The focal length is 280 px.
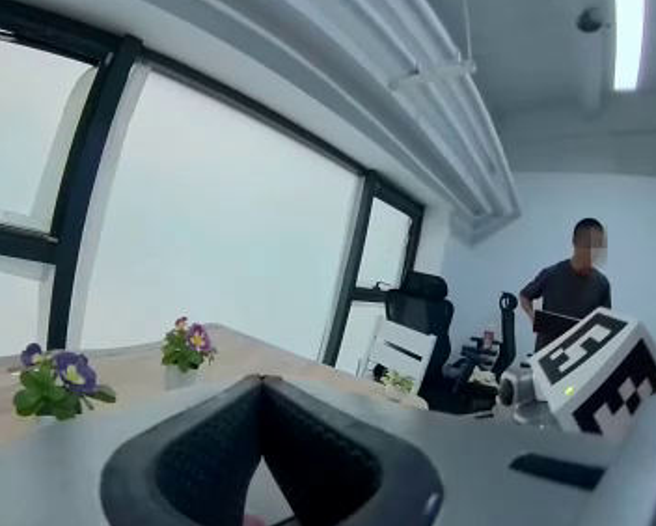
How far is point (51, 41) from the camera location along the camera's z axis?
1.684 feet

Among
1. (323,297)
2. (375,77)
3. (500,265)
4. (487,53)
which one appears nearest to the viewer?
(375,77)

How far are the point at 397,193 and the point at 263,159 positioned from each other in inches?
50.76

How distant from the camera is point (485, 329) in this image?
9.903 feet

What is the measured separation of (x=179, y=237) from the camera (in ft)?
3.694

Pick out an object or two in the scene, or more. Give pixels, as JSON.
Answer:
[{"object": "person", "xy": [567, 290]}]

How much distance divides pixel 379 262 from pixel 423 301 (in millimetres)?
514

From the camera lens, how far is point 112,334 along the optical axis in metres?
0.961

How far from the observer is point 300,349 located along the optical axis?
73.32 inches

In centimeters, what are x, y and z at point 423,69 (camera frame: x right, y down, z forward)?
(47.6, -85.3, 113.6)

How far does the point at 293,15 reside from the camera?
2.975ft

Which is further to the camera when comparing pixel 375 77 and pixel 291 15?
pixel 375 77

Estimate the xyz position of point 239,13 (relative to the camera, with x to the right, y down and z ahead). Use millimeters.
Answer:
(-282, -954, 807)

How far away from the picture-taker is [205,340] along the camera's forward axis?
518mm

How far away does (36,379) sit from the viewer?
19.9cm

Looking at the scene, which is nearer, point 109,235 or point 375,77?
point 109,235

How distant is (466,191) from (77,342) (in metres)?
3.114

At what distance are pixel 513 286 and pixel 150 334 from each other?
3.337 meters
